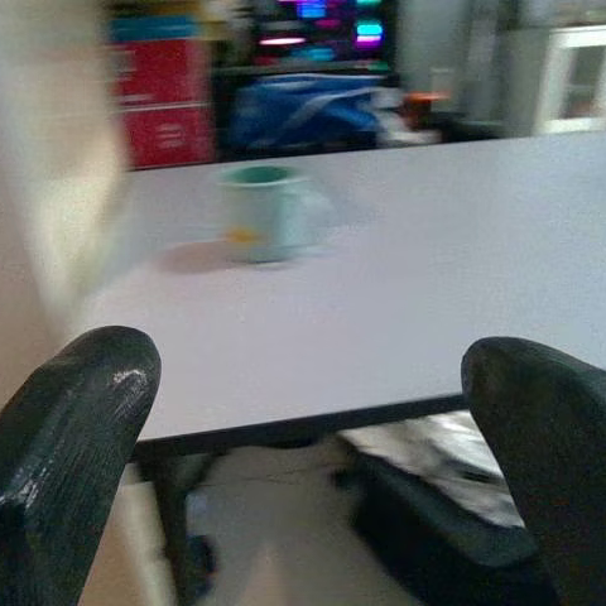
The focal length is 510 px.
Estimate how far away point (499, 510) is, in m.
0.828
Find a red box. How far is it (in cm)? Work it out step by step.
Pixel: (167, 135)
Endpoints: (128, 139), (211, 132)
Size in pixels = √((211 - 128)² + (139 - 132)²) = 83 px
True size ≈ 14.8 cm
Distance from the camera = focal length · true size / size in pixels = 510 · 14.8 / 83 = 90.9 cm
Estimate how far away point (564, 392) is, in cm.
7.4
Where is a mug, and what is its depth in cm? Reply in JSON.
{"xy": [273, 207], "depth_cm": 46.5}
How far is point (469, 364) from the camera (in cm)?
10.2
